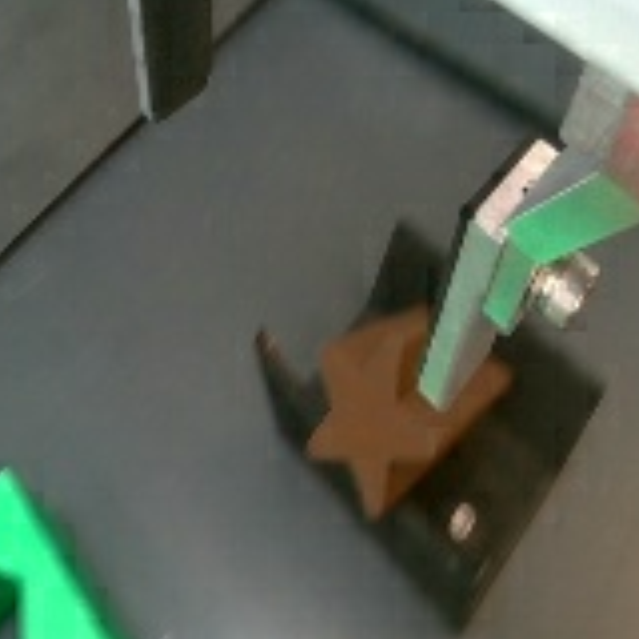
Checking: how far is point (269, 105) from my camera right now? It's roughly 0.445 meters from the lens.
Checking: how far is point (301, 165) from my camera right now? It's roughly 0.420 meters from the lens.
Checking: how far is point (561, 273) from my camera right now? It's roughly 0.104 meters from the lens.
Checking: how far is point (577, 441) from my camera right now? It's roughly 0.327 meters from the lens.
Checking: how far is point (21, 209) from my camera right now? It's roughly 0.409 meters from the lens.
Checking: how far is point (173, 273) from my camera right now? It's roughly 0.393 meters from the lens.
